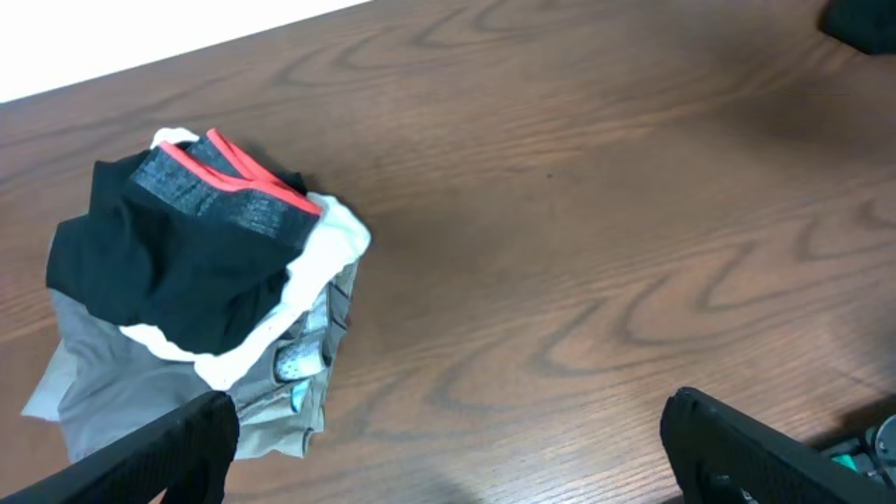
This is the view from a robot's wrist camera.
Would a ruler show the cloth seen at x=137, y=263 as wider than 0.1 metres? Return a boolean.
true

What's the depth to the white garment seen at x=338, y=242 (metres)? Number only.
0.464

